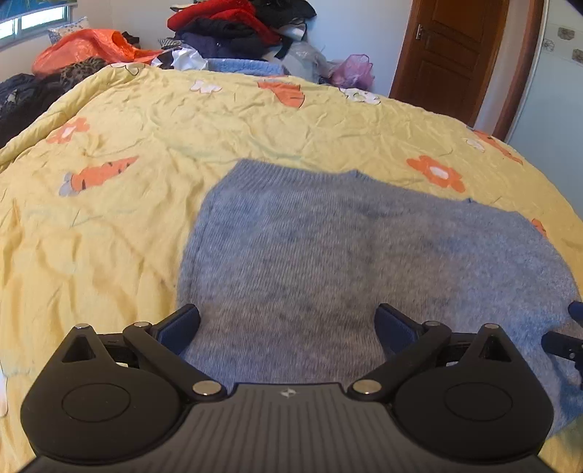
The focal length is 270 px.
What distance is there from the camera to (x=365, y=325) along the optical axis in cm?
14.1

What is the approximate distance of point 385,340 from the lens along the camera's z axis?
121mm

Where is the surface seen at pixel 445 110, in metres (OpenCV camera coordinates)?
(1.422, -1.198, 1.945)

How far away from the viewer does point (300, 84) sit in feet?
1.785

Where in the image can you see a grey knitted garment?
[327, 255]

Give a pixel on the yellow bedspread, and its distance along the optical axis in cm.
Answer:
(128, 219), 19.7 cm

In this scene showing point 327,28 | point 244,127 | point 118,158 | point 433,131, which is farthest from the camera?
point 327,28

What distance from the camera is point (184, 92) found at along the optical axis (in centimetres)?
41.7

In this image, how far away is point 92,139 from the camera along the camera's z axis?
0.290m

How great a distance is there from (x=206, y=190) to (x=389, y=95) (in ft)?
7.665

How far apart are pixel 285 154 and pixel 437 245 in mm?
192

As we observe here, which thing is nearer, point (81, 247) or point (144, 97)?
point (81, 247)

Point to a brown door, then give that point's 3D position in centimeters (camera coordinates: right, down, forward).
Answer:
(448, 54), at (135.7, -159.5, 158.5)

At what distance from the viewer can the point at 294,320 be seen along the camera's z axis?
0.139 metres

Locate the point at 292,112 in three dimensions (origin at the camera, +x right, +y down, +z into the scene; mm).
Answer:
(8, -214, 410)

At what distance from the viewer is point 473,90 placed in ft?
5.727

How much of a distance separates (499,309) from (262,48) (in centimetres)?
172.0

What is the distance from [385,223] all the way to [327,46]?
224.3 centimetres

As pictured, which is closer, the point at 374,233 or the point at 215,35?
the point at 374,233

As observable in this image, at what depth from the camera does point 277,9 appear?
4.256 feet

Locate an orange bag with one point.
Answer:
(90,47)
